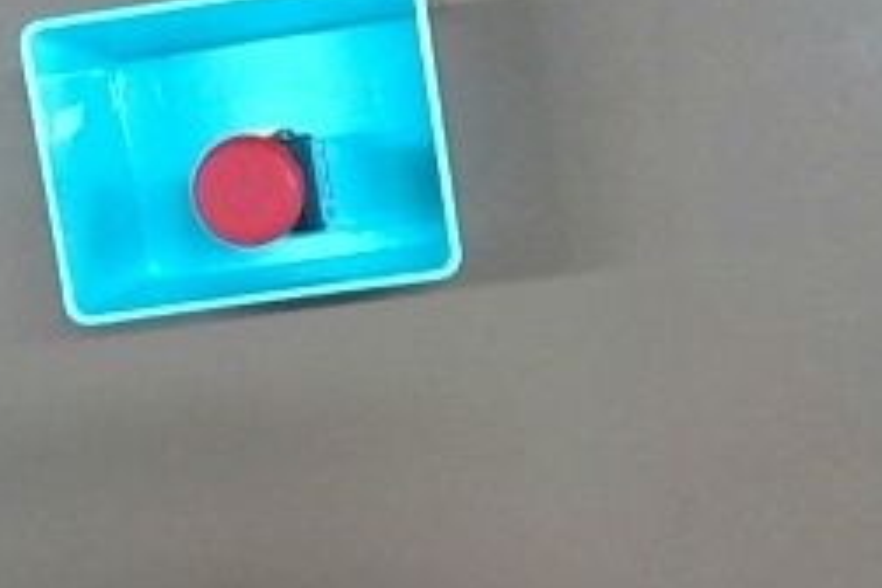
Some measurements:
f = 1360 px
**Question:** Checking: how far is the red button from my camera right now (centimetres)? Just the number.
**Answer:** 46.8

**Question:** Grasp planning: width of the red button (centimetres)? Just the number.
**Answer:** 3.7

